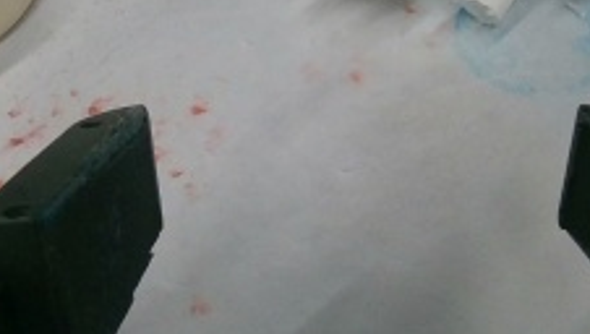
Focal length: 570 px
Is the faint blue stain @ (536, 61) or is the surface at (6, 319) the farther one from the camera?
Farther: the faint blue stain @ (536, 61)
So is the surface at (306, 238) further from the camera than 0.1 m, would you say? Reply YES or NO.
YES.
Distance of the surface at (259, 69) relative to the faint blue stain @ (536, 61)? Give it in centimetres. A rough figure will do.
Roughly 8 cm.
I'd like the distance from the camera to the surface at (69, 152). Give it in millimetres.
Depth: 90 mm.
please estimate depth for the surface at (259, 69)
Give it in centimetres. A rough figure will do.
I'd say 17 cm.
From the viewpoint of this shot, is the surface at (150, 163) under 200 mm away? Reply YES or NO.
YES.
